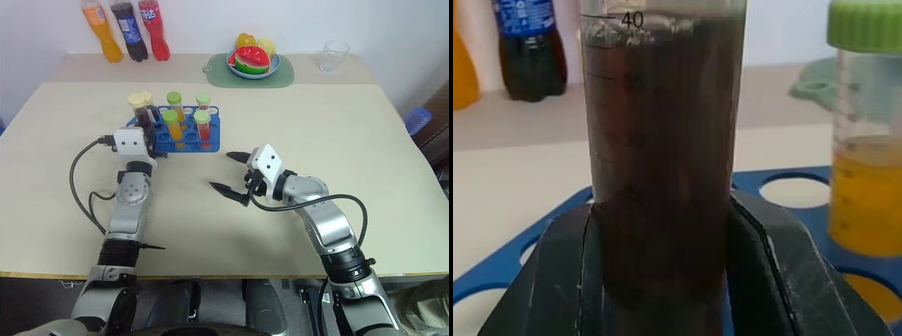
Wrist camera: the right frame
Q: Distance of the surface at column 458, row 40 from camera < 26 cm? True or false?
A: False.
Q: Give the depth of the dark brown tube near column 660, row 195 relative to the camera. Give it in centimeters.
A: 8.2 cm.
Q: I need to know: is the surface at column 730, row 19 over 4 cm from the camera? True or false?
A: True.
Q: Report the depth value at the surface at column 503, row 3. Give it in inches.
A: 19.0 in.
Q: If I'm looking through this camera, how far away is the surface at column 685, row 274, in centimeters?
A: 8.8 cm.
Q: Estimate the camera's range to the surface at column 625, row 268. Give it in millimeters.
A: 89 mm.
